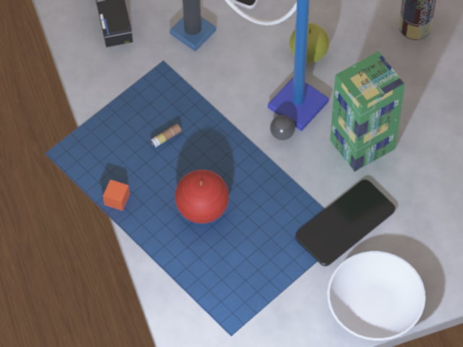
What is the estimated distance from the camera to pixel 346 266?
254.5cm

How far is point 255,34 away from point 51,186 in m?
1.046

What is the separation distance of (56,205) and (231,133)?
1.063 meters

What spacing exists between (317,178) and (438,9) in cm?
37.5

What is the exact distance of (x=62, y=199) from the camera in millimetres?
3681

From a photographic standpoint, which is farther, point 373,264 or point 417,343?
point 417,343

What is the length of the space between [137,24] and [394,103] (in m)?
0.491

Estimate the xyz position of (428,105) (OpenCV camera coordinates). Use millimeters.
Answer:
(313, -107, 2711)

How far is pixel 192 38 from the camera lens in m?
2.758

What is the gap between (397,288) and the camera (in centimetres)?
255.2

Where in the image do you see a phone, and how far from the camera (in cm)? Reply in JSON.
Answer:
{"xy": [345, 223], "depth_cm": 260.3}

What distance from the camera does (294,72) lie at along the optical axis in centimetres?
262.2

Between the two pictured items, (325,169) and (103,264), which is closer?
(325,169)

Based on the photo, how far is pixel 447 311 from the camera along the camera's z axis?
8.335 feet

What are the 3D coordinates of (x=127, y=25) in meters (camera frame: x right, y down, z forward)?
(-0.167, -0.238, 2.744)

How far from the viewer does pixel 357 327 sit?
8.261 ft

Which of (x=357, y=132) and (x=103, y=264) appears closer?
(x=357, y=132)

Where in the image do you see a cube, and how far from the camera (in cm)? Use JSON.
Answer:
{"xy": [116, 194], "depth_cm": 260.6}

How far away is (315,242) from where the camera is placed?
2.588m
